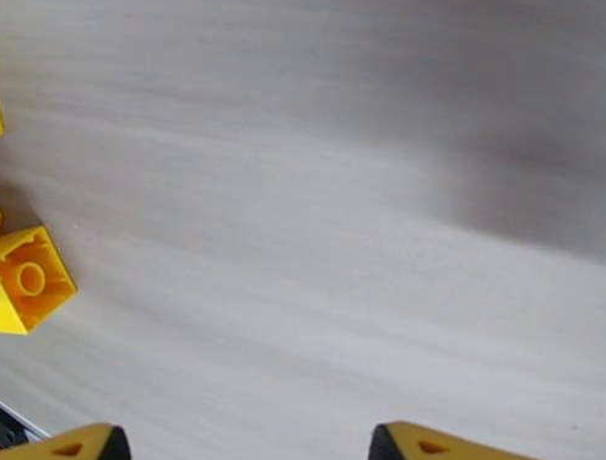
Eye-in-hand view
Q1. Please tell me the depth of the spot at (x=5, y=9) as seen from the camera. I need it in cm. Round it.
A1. I'd estimate 14 centimetres.

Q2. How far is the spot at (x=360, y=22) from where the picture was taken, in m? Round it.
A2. About 0.11 metres.

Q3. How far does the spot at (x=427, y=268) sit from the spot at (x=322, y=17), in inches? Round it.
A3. My estimate is 3 inches.

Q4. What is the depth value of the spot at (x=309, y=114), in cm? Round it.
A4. Depth: 13 centimetres.

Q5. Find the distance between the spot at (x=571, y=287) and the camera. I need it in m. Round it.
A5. It's 0.12 metres away.

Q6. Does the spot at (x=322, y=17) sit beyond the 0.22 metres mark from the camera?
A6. No

